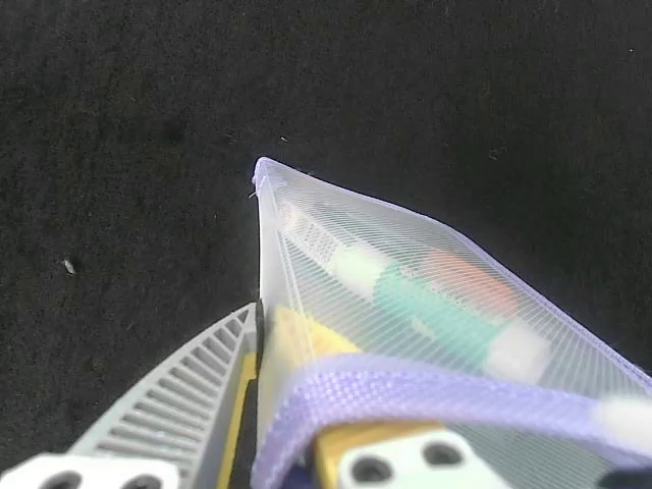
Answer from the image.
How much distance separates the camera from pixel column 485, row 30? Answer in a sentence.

Looking through the camera, pixel column 485, row 30 is about 11.3 inches away.

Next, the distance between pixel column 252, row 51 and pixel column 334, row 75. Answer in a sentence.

Pixel column 252, row 51 and pixel column 334, row 75 sit about 2.0 inches from each other.

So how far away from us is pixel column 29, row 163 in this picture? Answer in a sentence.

The depth at pixel column 29, row 163 is 9.9 inches.

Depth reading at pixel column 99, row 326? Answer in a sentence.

Relative to the camera, pixel column 99, row 326 sits at a depth of 10.2 inches.

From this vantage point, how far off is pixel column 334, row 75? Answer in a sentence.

The depth of pixel column 334, row 75 is 10.8 inches.

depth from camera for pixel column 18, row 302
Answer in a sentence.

Pixel column 18, row 302 appears at a camera distance of 9.9 inches.

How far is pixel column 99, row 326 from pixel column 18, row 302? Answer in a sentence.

The vector from pixel column 99, row 326 to pixel column 18, row 302 has a length of 1.7 inches.

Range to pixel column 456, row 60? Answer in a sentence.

The camera sees pixel column 456, row 60 at a depth of 11.2 inches.

